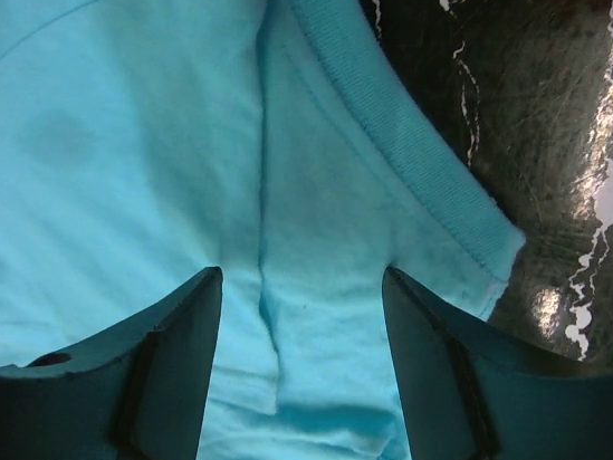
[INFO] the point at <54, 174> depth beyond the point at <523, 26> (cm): 4.6
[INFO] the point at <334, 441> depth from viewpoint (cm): 20.9
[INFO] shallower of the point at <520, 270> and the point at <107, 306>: point at <520, 270>
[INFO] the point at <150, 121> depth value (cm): 13.3
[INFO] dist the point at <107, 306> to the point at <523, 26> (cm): 17.7
